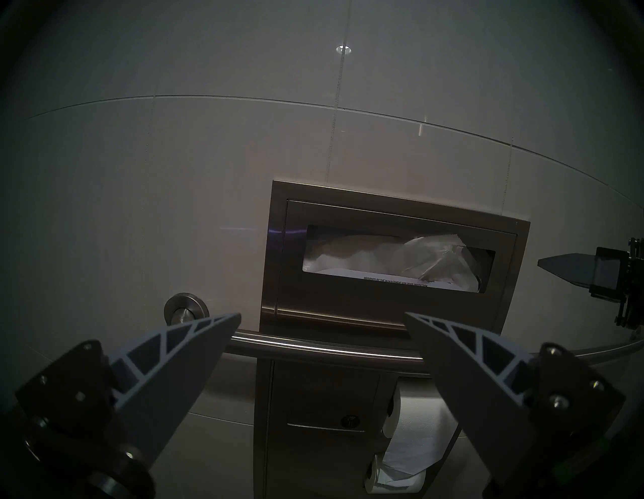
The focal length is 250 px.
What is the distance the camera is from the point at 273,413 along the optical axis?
443 millimetres

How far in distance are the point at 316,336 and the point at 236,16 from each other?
546 millimetres

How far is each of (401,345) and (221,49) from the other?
574 mm

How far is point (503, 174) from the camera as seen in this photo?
0.37 m

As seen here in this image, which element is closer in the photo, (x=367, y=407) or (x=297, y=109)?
(x=297, y=109)

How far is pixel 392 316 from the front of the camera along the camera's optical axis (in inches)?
15.98

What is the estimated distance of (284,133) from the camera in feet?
1.17

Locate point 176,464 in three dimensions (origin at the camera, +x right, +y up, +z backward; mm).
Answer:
(-365, -542, -492)

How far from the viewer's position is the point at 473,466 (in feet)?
1.60

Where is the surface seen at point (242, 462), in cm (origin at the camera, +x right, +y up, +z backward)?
(-18.1, -48.3, -48.2)

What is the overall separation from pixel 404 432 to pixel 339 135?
50.8 cm

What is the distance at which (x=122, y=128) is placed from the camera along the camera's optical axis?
1.150 ft

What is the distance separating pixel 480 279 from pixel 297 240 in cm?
31.8

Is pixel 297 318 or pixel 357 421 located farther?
pixel 357 421

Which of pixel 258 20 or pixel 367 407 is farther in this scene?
pixel 367 407

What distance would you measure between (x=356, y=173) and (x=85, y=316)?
598 millimetres

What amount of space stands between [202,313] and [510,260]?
535 mm

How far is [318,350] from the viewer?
35.3 centimetres

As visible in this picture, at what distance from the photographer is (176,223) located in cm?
38.1

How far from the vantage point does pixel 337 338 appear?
41.2 cm

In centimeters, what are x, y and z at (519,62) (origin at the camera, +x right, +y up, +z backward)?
(35.1, 33.4, -32.9)
